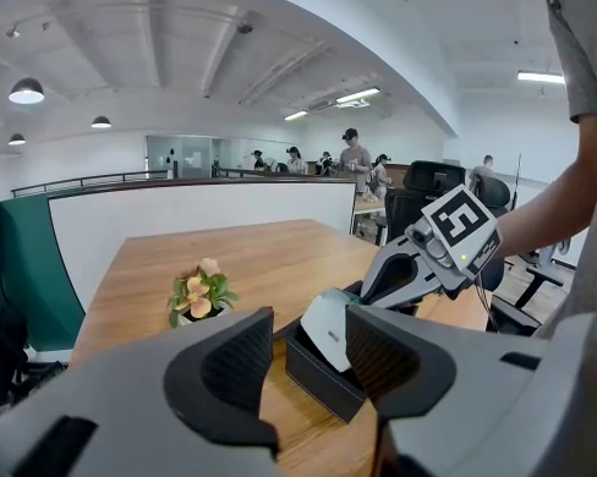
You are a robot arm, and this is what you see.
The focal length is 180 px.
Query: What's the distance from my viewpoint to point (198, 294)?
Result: Measured from the camera, point (198, 294) is 266 millimeters away.
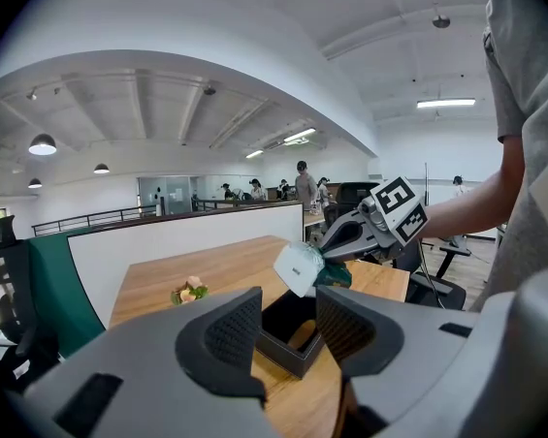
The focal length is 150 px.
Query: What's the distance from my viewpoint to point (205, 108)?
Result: Measured from the camera, point (205, 108) is 3242 millimeters away.
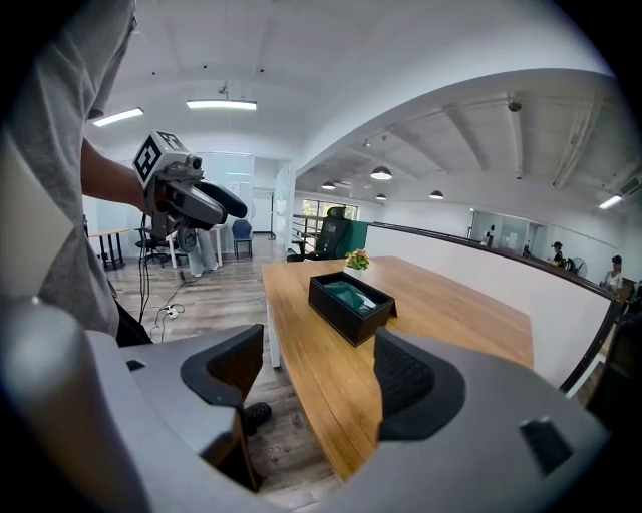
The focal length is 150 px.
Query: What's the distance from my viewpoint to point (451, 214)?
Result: Measured from the camera, point (451, 214) is 4695 millimeters away.
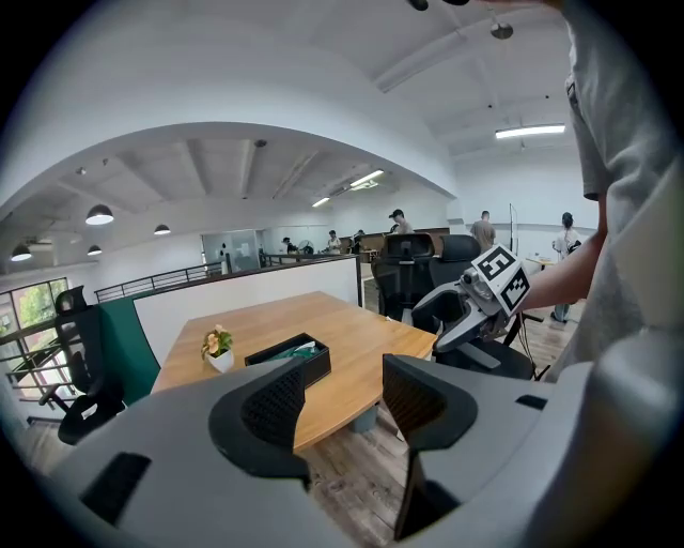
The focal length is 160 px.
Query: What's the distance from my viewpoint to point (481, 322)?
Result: Measured from the camera, point (481, 322) is 195 millimeters away.
